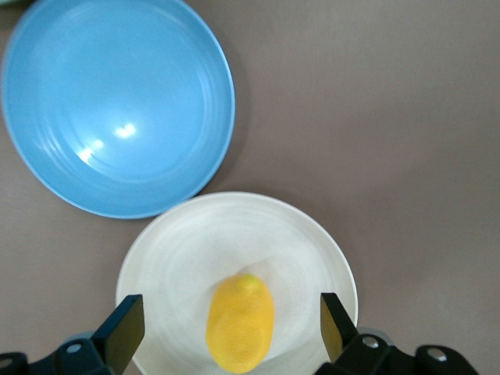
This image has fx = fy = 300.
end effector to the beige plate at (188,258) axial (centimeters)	12.5
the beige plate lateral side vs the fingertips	left
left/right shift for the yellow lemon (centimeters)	right by 0.3
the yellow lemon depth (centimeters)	23.7
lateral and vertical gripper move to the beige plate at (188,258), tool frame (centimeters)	left by 4.9, down by 2.2
